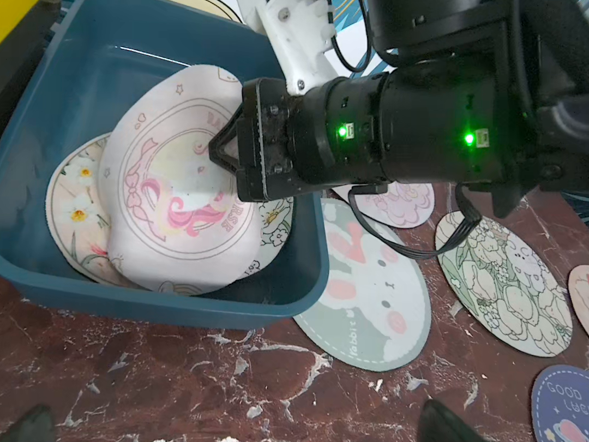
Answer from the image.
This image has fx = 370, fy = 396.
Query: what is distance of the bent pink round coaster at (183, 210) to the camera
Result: About 0.291 meters.
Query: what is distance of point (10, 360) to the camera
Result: About 0.222 meters.
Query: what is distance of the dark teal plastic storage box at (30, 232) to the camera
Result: About 0.261 meters.
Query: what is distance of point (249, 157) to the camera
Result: About 0.211 meters.
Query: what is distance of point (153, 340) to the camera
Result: About 0.272 meters.
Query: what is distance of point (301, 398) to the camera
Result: About 0.302 meters.
